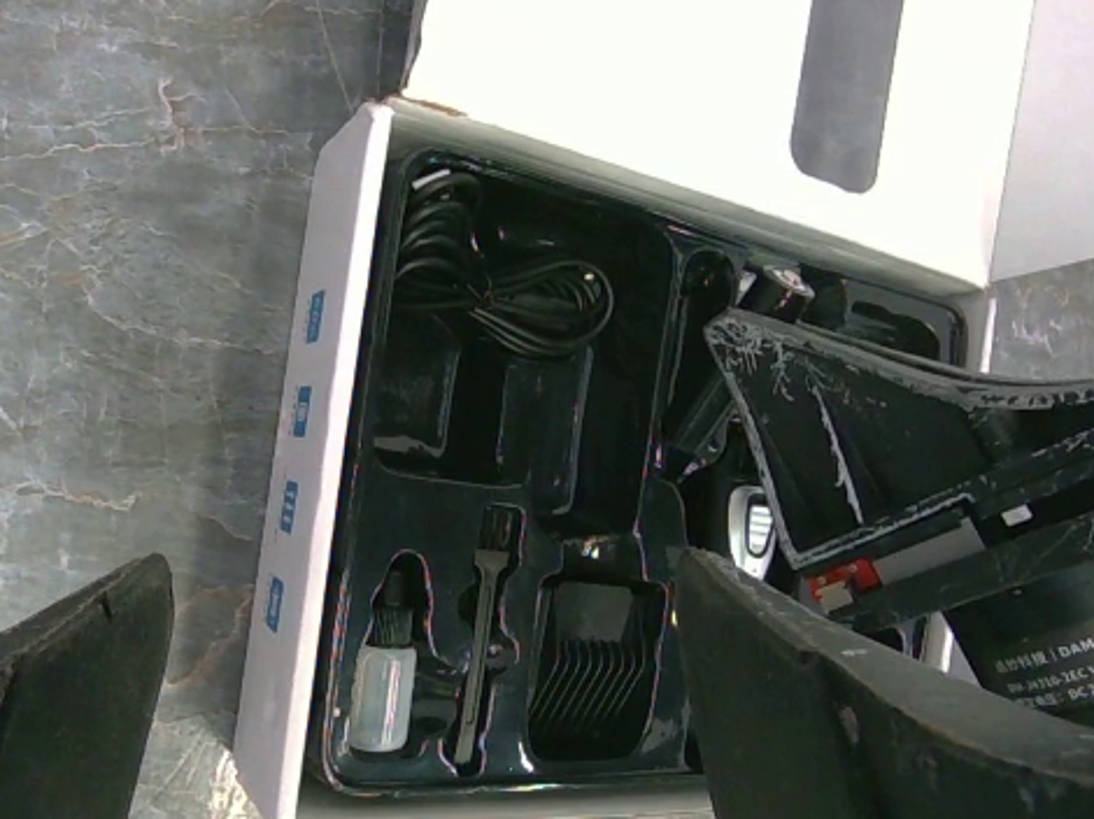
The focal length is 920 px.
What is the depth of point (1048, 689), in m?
0.218
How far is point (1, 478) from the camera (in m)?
0.273
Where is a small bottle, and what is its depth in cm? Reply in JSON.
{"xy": [385, 659], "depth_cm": 27.2}
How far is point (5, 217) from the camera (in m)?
0.269
